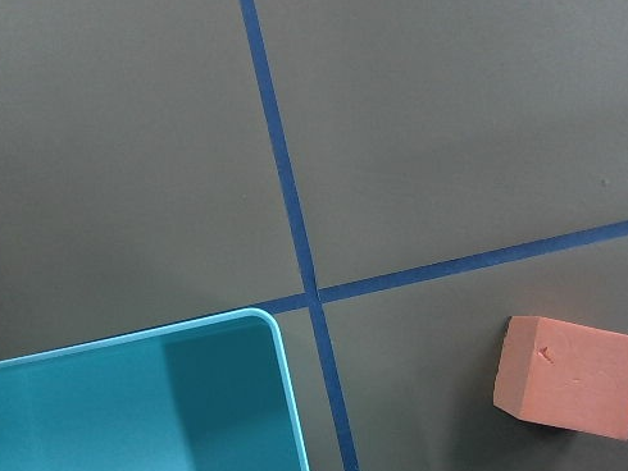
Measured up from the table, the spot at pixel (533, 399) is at 58 mm.
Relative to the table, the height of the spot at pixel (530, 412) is 59 mm.
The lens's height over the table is 408 mm.
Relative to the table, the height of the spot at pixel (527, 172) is 0 mm.
